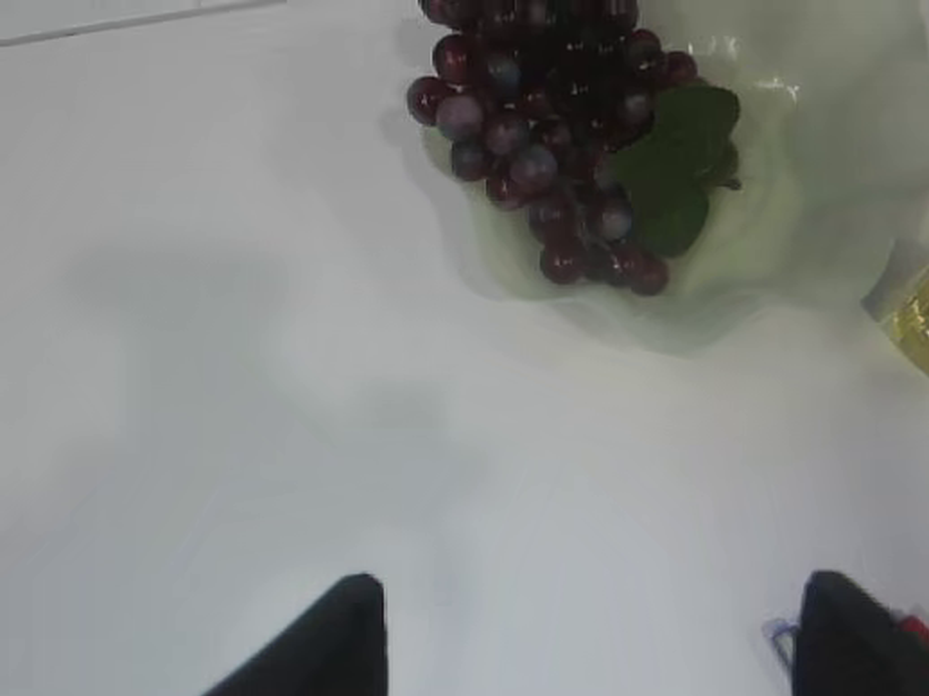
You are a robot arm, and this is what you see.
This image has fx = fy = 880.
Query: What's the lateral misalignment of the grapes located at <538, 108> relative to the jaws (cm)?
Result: left 1.9
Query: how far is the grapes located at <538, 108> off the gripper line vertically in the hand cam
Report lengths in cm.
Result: up 5.5
